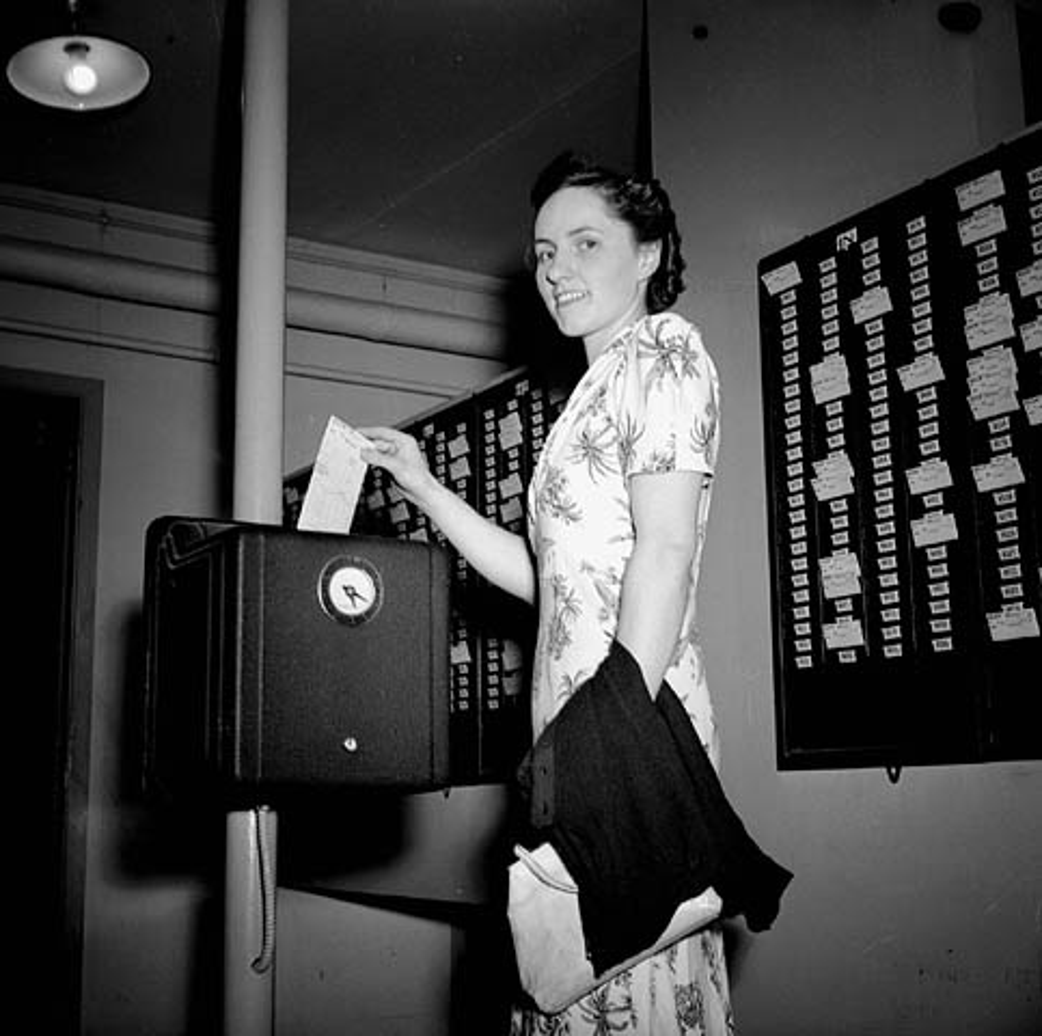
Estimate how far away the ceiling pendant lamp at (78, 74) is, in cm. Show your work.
Edge pixels: (5, 74), (150, 74)
True span: about 31.6 cm
Span in pixels = 150 - 5 = 145 px
Focal length: about 1330 px
Depth = focal length * true span / span in pixels = 1330 * 31.6 / 145 = 289.8 cm
